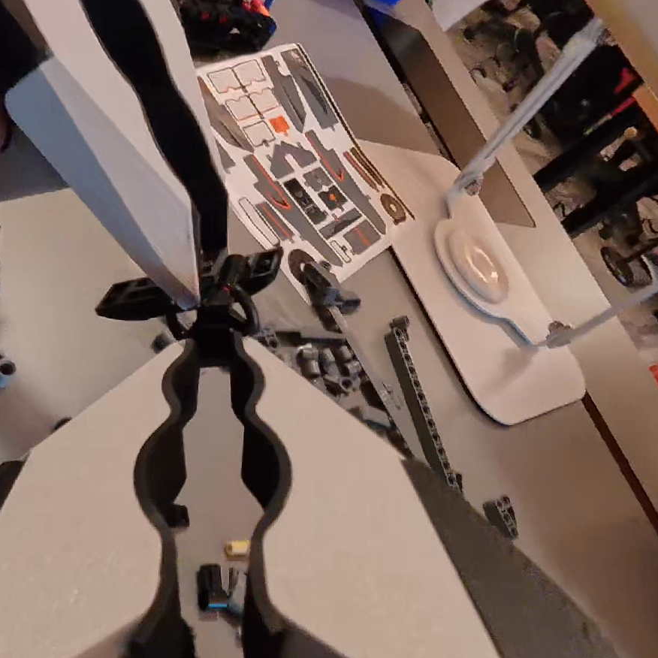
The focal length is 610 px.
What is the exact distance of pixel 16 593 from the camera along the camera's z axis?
0.207 feet

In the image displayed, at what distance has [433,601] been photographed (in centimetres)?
7.3

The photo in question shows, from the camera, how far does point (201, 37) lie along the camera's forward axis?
1.268ft

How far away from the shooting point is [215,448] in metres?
0.239

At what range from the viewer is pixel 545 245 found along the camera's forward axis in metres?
0.629

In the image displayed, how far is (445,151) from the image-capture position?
593mm
